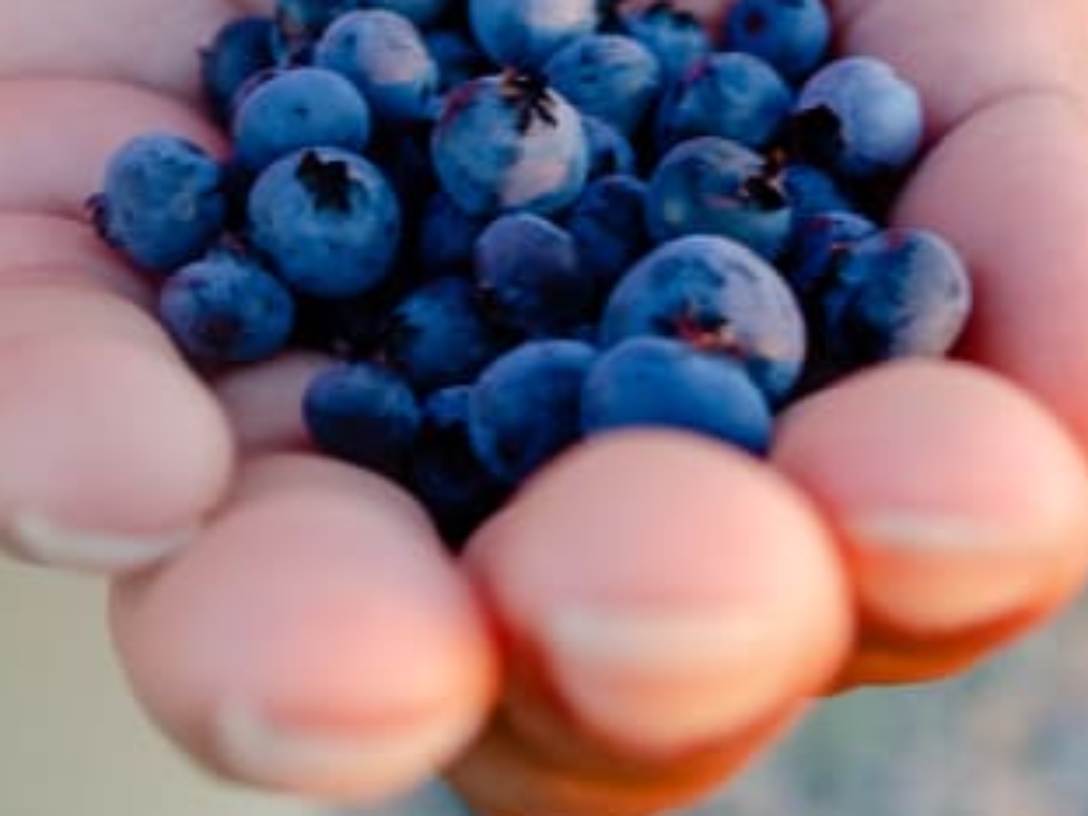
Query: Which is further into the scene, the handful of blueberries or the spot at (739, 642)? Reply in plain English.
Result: The handful of blueberries lies farther out.
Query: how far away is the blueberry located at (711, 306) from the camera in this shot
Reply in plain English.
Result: Looks like 22.5 cm.
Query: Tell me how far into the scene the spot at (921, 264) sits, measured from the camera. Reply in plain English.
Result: 22.4 cm, roughly.
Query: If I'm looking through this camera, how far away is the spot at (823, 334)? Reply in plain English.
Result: About 23.0 cm.
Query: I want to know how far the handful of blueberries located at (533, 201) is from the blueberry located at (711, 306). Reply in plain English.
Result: 2.0 cm
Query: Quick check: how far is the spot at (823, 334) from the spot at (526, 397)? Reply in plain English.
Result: 1.7 cm or so.
